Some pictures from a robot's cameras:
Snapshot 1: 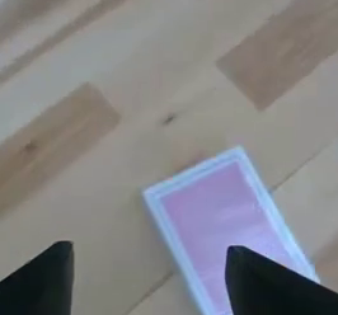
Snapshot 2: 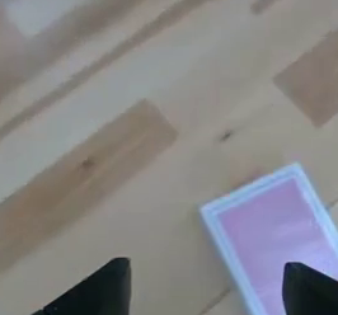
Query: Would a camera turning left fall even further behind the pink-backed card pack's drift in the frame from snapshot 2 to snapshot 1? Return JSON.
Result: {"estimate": "no"}
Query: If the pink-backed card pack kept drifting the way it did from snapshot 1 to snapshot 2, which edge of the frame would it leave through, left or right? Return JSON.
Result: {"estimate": "right"}
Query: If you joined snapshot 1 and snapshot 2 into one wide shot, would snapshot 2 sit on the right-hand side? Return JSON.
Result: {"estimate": "no"}
